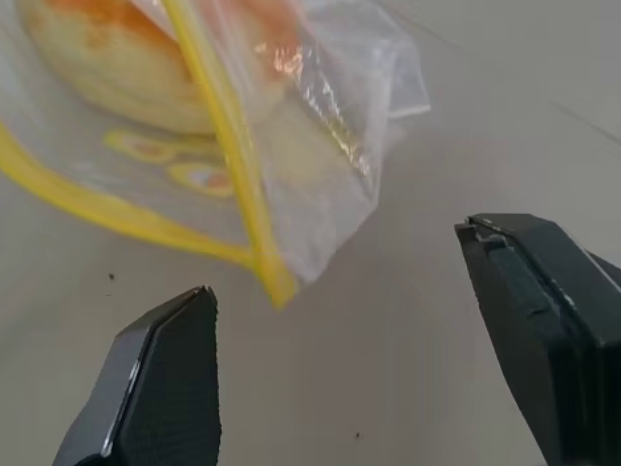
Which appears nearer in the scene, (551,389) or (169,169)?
(551,389)

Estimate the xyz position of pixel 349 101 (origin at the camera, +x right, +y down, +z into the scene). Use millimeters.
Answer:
(13, -42, 169)

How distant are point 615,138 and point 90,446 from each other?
0.739 feet

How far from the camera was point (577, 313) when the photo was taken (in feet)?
0.208

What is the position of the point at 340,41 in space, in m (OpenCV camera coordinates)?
(0.011, -0.069, 0.187)

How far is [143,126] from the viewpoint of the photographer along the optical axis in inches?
5.89

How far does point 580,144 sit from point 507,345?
0.547 ft

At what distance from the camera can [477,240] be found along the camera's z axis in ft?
0.276

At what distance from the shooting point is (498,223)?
3.26 inches

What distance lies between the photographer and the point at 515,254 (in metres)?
0.075

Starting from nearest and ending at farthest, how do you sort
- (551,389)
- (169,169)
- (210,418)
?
(551,389)
(210,418)
(169,169)

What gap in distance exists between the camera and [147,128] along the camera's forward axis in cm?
15.0

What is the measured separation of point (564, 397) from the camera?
6.4cm

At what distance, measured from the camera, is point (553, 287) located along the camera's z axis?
67 millimetres

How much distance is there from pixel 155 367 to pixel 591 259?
0.203 feet

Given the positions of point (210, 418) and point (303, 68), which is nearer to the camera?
point (210, 418)

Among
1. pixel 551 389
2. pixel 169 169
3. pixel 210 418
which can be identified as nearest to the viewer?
pixel 551 389

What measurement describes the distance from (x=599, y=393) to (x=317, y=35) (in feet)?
0.487

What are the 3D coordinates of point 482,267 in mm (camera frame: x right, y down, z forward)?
(27, 5, 83)

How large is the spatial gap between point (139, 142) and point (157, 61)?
23 mm

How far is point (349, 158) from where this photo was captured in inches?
6.17

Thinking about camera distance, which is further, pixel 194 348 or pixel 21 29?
pixel 21 29
